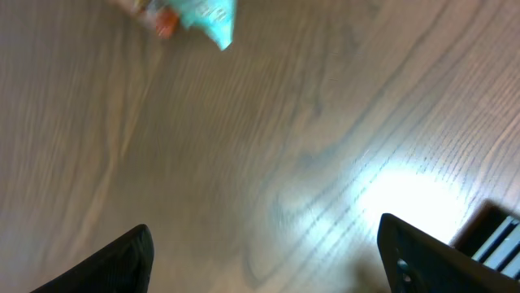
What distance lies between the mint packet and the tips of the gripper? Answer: I estimate 21 cm.
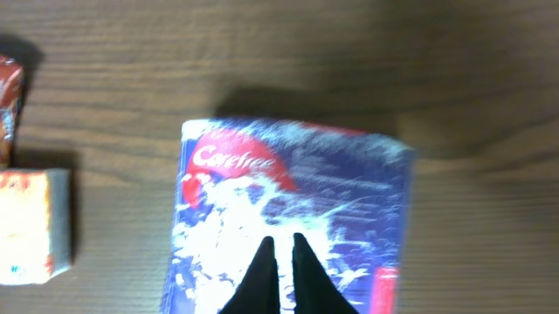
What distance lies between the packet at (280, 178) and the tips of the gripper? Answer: I estimate 5 cm.
